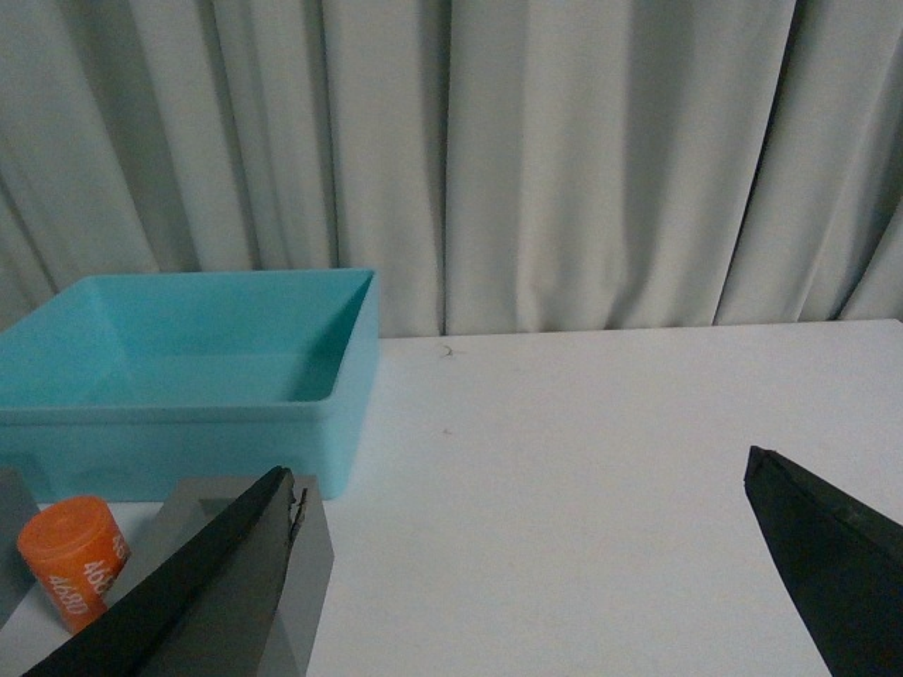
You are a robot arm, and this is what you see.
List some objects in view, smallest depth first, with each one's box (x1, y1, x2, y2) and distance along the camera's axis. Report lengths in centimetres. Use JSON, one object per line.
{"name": "orange pill bottle", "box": [17, 496, 130, 633], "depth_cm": 31.9}
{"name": "gray box", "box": [106, 475, 334, 677], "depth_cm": 34.3}
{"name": "gray box", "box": [0, 467, 40, 628], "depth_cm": 37.1}
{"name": "gray curtain", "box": [0, 0, 903, 336], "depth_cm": 54.9}

